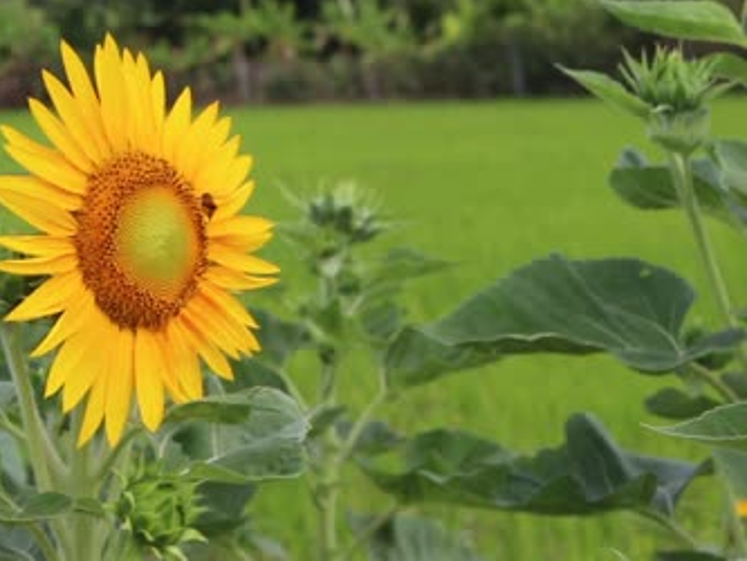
Judging by the image, how wide do you think the sunflower center disc at (140, 241) is?

6.8 centimetres wide.

How far is the sunflower center disc at (140, 241) from me, looking through this camera?

Estimated at 100.5 centimetres.

Give the 3D distance separating the sunflower at (131, 238) and the sunflower center disc at (140, 241).

Close to 0.4 centimetres.

